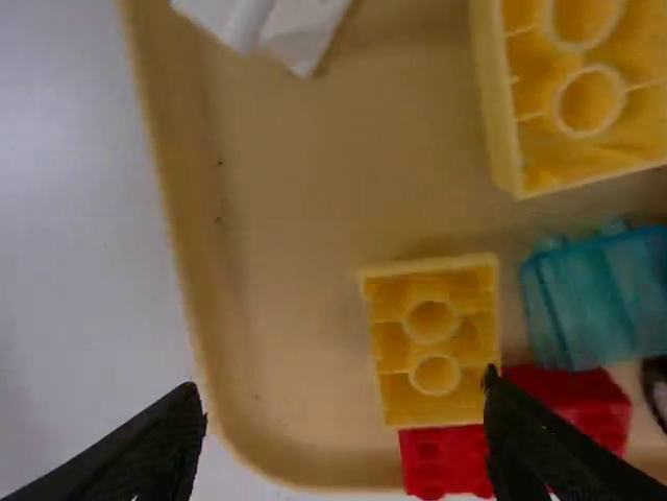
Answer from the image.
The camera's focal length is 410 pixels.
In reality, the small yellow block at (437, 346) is 3.2 cm wide.
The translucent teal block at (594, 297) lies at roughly 10.5 cm from the camera.
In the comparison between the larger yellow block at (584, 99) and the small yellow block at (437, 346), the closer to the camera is the larger yellow block.
